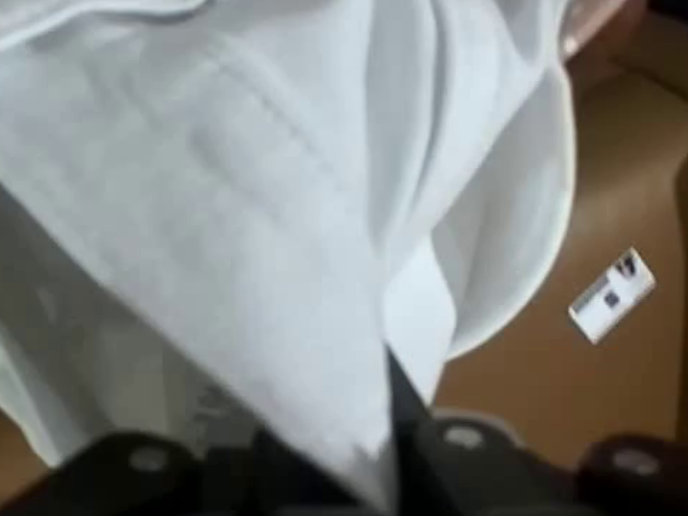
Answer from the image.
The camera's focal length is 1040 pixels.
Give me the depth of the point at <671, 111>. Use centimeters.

Approximately 107.4 cm.

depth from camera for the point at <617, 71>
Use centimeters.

Around 113.7 cm.

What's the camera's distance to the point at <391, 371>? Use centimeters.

14.8 cm from the camera.

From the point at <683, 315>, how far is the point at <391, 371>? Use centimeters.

The distance is about 105.7 cm.

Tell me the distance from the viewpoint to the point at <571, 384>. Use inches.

About 44.3 in.

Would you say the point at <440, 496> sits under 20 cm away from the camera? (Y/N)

Y

